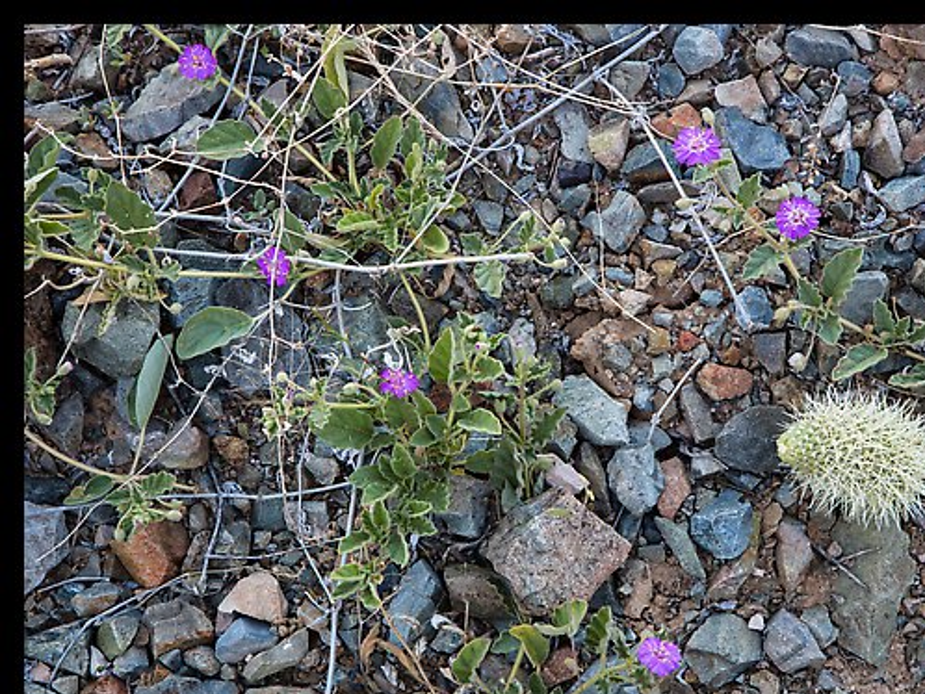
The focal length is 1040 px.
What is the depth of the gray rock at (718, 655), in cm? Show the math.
Opposite edges: (697, 679), (758, 633)
Real span ≈ 21.9 cm
Span in the image = √((758 − 697)² + (679 − 633)²) = 76 px
Distance from the camera = focal length × real span / span in the image = 1040 × 21.9 / 76 = 299.7 cm
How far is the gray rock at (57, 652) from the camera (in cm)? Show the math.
Opposite edges: (25, 650), (88, 650)
Real span ≈ 18.1 cm
Span in the image = 88 − 25 = 63 px
Distance from the camera = focal length × real span / span in the image = 1040 × 18.1 / 63 = 298.8 cm
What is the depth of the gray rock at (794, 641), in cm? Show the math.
Opposite edges: (779, 610), (817, 667)
Real span ≈ 19.9 cm
Span in the image = √((817 − 779)² + (667 − 610)²) = 69 px
Distance from the camera = focal length × real span / span in the image = 1040 × 19.9 / 69 = 299.9 cm
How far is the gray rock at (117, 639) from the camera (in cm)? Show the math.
Opposite edges: (114, 614), (114, 659)
Real span ≈ 13.0 cm
Span in the image = 659 − 614 = 45 px
Distance from the camera = focal length × real span / span in the image = 1040 × 13.0 / 45 = 300.4 cm
